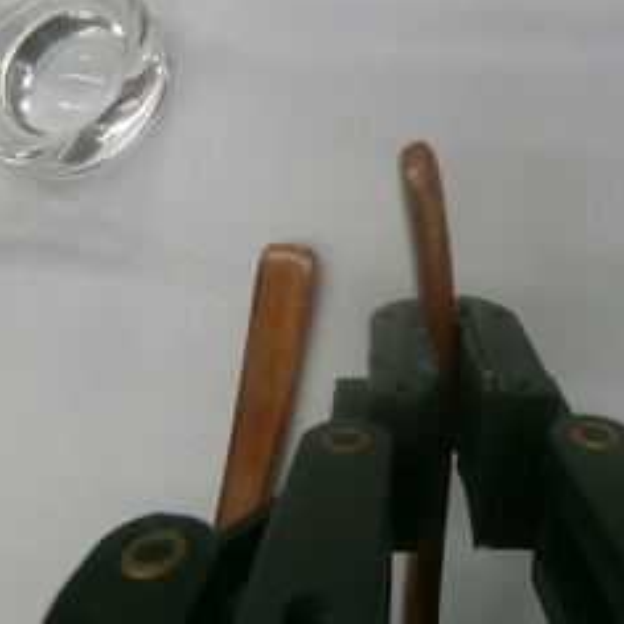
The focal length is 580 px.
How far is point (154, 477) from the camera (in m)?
0.150
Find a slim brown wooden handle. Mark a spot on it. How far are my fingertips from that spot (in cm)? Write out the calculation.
Where the fingertips would meet: at (431, 341), depth: about 11.2 cm
Slim brown wooden handle: at (281, 286), depth: about 14.8 cm
Ahead = object depth - fingertip depth = 14.8 - 11.2 = 3.6 cm
Right of the fingertips: about -3.6 cm
Down from the fingertips: about -1.2 cm
Straight-line distance = sqrt(ahead^2 + right^2 + down^2) = sqrt(3.6^2 + (-3.6)^2 + (-1.2)^2) = 5.2 cm
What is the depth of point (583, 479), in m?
0.063
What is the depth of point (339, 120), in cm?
16.4
